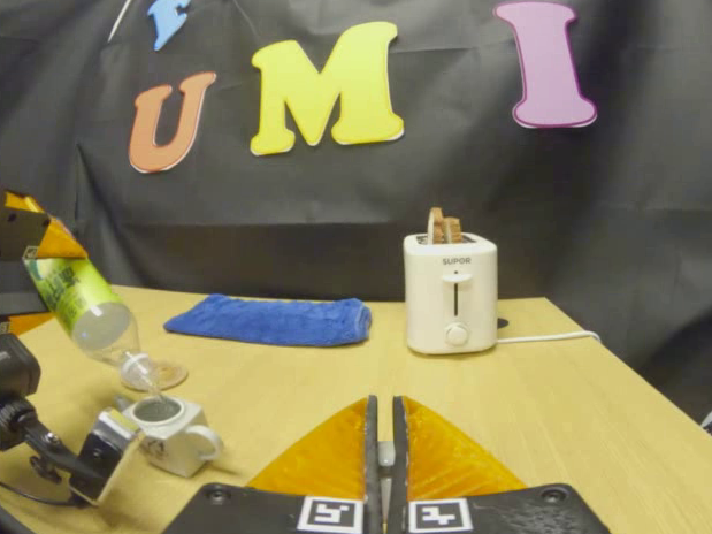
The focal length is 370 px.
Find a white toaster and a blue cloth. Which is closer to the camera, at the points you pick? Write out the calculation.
White toaster: pixel (451, 288), depth ≈ 45.8 cm
Blue cloth: pixel (262, 322), depth ≈ 57.4 cm
Comparison: 45.8 < 57.4
Answer: white toaster
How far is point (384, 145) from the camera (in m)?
0.70
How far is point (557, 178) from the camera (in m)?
0.61
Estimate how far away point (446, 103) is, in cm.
64.8
